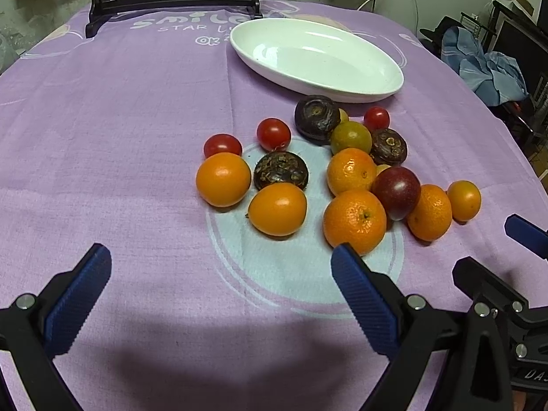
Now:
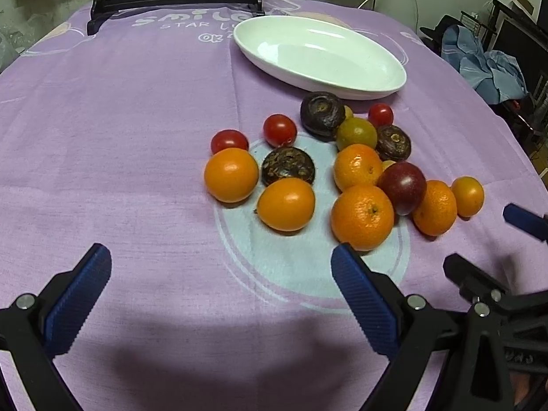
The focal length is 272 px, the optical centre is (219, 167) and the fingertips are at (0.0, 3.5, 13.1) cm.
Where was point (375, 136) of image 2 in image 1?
[370, 140]
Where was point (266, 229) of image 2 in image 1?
[257, 233]
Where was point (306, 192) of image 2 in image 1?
[297, 197]
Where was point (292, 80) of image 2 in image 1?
[288, 83]
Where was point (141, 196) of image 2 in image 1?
[136, 200]
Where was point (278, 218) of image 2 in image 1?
[270, 223]
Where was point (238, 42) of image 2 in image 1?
[234, 45]
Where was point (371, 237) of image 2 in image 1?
[363, 243]
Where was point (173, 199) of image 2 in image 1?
[167, 204]
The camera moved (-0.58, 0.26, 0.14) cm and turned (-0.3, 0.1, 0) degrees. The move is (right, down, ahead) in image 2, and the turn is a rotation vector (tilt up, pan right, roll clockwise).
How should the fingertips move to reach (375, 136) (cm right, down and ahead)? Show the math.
In image 1: (370, 140)
Lens distortion: too large to triangulate
Depth ≈ 21.1 cm
Right of the camera ≈ 13.8 cm
Down from the camera ≈ -2.7 cm
From the fingertips = (right, down, depth) - fingertips = (13.8, -2.7, 21.1) - (0.0, 3.5, 13.1) = (13.8, -6.2, 8.0) cm
Would closing now pinch that exact spot? no
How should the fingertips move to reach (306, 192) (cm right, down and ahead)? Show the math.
In image 1: (297, 197)
Lens distortion: small
With the camera's turn undone = (297, 197) rotated by (0.3, -0.1, 0) degrees = (296, 196)
Shift in x = 296 - 306 = -10 px
Pixels from centre = 296 - 219 = 77 px
Depth = (focal length × move right - pixels from centre × move ahead) / shift = (272 × (-0.58) - 77 × 0.14) / (-10) = (-157.76 - 10.78) / (-10) = -168.54 / (-10) = 16.9 cm
Right of the camera ≈ 5.6 cm
Down from the camera ≈ 1.6 cm
From the fingertips = (right, down, depth) - fingertips = (5.6, 1.6, 16.9) - (0.0, 3.5, 13.1) = (5.6, -1.9, 3.8) cm
Would closing now pinch that exact spot? no
